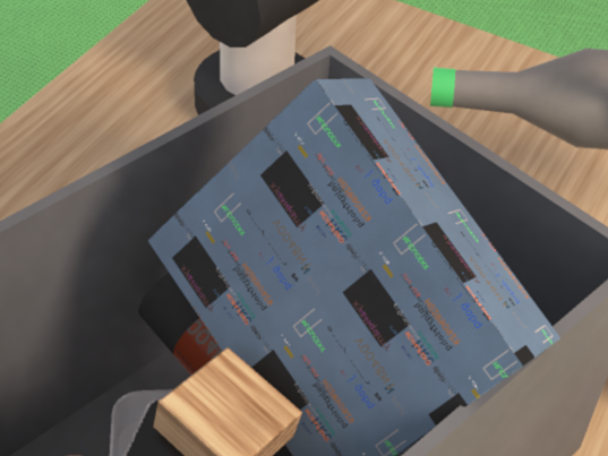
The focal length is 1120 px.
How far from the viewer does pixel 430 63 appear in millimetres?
1221

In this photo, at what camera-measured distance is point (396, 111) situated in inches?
32.58

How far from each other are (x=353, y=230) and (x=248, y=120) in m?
0.210

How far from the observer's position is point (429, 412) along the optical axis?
2.089 ft

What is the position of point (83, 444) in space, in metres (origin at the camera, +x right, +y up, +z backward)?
(-0.167, -0.164, -0.855)

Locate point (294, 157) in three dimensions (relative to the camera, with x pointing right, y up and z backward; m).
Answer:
(-0.005, 0.041, -0.659)

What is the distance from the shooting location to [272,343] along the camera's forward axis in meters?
0.684

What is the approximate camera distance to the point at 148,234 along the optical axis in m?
0.818

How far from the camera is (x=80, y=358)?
2.761 feet

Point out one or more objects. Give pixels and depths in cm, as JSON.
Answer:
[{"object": "block", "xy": [227, 420], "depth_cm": 65.0}]

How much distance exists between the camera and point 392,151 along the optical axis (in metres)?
0.660

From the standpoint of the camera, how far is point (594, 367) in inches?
30.09
